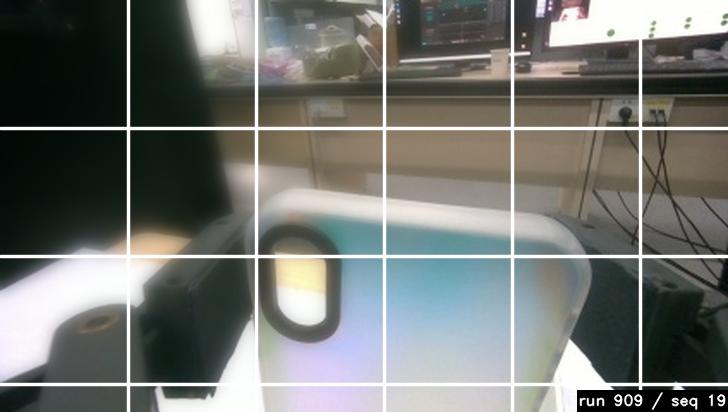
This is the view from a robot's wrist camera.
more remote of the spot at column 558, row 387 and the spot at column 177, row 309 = the spot at column 558, row 387
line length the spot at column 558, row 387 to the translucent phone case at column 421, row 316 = 300 millimetres
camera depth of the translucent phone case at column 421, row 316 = 83 millimetres
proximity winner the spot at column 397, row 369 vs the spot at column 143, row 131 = the spot at column 397, row 369
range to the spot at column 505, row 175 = 1584 millimetres
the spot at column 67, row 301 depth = 463 millimetres
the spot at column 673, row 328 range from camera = 71 millimetres
